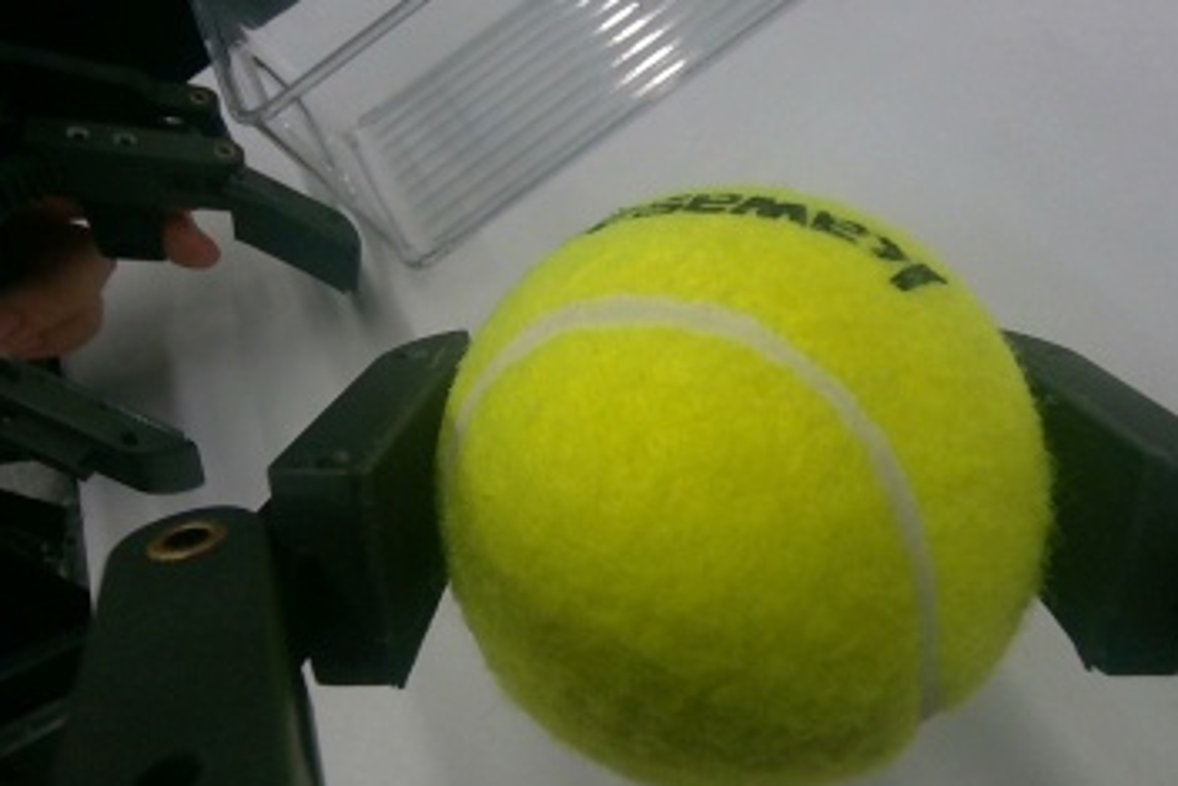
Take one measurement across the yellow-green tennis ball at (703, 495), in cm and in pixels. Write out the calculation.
Physical size ≈ 6.3 cm
Opposite edges: (442, 519), (1048, 464)
Size in the image = √((1048 − 442)² + (519 − 464)²) = 608 px
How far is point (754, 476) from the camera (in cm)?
6.2
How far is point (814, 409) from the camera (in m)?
0.06
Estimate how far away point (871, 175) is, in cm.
20.7
